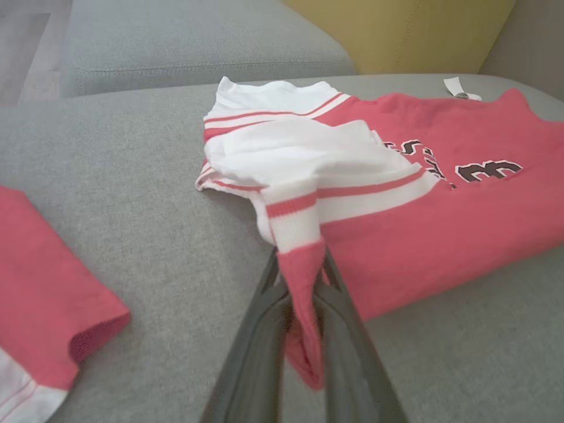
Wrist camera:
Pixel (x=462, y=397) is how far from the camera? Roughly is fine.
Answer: 0.14 m
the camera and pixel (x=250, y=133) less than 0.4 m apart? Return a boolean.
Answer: true
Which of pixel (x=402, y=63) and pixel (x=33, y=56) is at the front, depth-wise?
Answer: pixel (x=402, y=63)
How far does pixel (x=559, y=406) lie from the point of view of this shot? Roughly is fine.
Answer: 0.14 m
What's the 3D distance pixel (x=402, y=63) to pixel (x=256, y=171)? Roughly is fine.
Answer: 0.60 m
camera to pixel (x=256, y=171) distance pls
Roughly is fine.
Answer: 0.16 m
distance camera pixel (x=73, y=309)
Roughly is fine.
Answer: 0.13 m
